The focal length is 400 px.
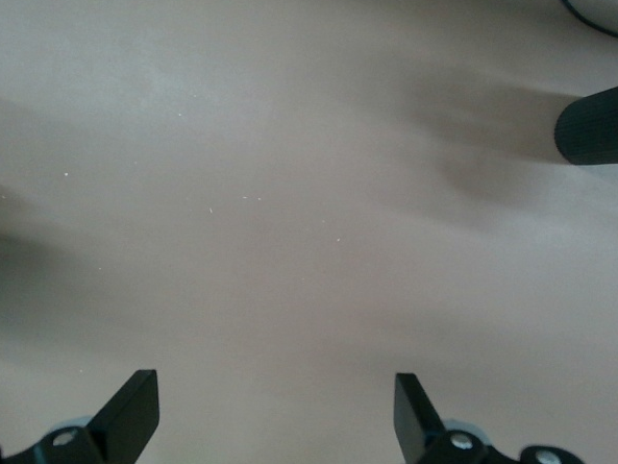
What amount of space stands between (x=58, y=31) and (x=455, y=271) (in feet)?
2.19

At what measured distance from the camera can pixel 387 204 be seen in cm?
59.3

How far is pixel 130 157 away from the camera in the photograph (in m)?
0.59

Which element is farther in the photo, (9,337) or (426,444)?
(9,337)

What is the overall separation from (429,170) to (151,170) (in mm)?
405

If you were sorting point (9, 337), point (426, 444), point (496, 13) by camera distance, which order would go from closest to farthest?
point (426, 444) < point (496, 13) < point (9, 337)

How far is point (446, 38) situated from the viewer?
56.1 centimetres

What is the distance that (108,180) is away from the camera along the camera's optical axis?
591 mm

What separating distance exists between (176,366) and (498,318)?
50.4cm

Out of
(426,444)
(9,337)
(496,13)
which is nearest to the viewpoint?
(426,444)

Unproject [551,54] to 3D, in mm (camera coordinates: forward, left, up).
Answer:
(563, -340, 248)

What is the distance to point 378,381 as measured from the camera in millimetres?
627

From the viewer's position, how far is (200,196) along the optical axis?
0.59 meters

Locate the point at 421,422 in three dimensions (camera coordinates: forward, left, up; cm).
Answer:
(11.4, -3.2, -5.5)

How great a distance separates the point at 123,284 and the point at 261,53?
39.6cm

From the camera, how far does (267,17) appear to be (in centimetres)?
55.9

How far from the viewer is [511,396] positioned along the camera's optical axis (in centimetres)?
62.9

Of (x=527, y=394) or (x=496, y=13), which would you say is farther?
(x=527, y=394)

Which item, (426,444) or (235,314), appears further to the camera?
(235,314)

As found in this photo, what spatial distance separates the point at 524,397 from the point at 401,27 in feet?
1.93

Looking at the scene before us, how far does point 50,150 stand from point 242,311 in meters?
0.37

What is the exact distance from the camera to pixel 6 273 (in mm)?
609

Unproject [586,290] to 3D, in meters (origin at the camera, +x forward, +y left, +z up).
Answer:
(0.607, -0.421, -0.089)
